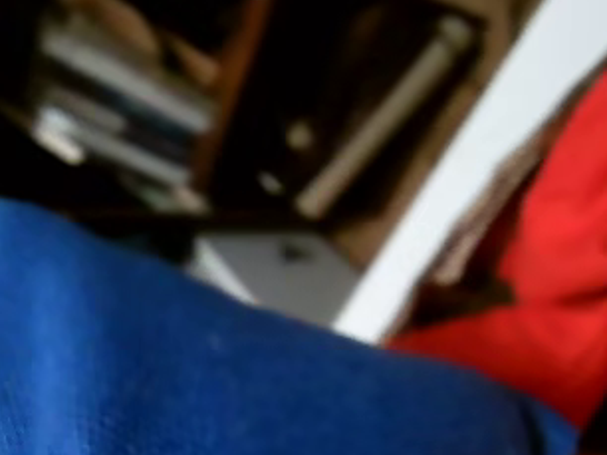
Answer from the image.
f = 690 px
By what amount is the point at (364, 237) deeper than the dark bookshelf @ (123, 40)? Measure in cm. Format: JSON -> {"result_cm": 31.7}
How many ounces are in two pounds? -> 32 ounces
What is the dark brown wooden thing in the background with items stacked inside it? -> It looks like a shelf unit.
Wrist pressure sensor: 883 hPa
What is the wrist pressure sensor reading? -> The wrist pressure sensor reads 883 hPa.
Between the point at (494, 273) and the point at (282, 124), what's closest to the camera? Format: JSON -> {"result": "point at (494, 273)"}
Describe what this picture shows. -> It is a blurry, tilted indoor view with blue fabric in the foreground, red fabric on the right, and a dark wooden shelf holding various items behind them.
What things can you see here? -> I can see blue fabric, red fabric, a dark wooden shelf with items on it, a white strip and a pale boxy object.
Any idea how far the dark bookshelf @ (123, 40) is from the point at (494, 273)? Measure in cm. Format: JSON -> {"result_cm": 68.1}
